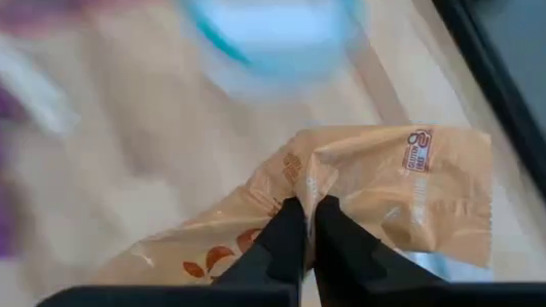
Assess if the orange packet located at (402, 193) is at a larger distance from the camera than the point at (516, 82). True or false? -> false
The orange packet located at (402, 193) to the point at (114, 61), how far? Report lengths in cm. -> 22.6 cm or so.
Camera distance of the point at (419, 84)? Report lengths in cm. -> Looks like 31.3 cm.
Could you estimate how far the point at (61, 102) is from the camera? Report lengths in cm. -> It's about 23.3 cm away.
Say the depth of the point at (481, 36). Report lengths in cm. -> 33.4 cm.
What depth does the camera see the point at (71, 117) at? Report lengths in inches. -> The depth is 9.2 in.
